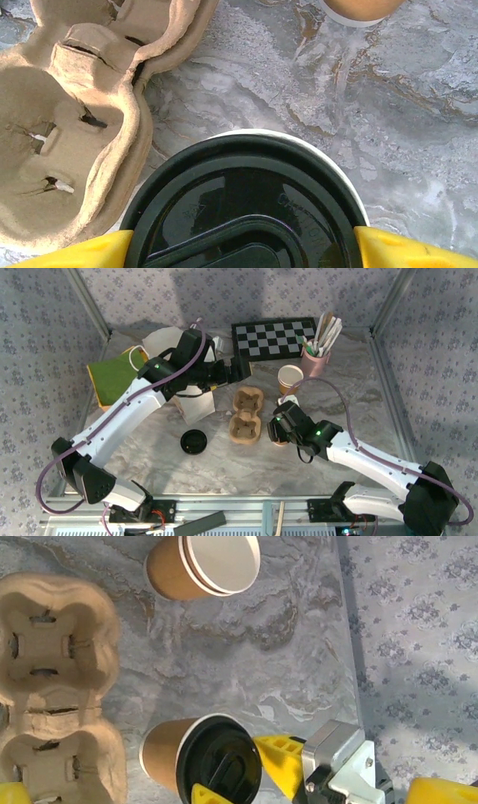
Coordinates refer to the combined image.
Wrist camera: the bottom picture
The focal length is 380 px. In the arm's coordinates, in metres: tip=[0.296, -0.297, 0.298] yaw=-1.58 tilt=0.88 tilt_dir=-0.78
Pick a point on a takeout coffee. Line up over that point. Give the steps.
Takeout coffee: pixel (187, 760)
Going straight down, the gripper lands at: (10, 745)
Error right in the image ≈ 0.122 m
Error up in the image ≈ -0.016 m
Image right, in the arm's axes = (cos(yaw), sin(yaw)) = (cos(-1.58), sin(-1.58)) = (-0.009, -1.000)
Image up, in the arm's axes = (-sin(yaw), cos(yaw)) = (1.000, -0.009)
Move = error right × image right + error up × image up = 0.122 × (-0.009, -1.000) + (-0.016) × (1.000, -0.009) = (-0.017, -0.122) m
Target = tip + move = (0.296, -0.297) + (-0.017, -0.122) = (0.279, -0.419) m
Distance to move = √((-0.017)² + (-0.122)²) = 0.123 m
Already lined up (within 0.02 m)? 0.123 ≥ 0.02, so no
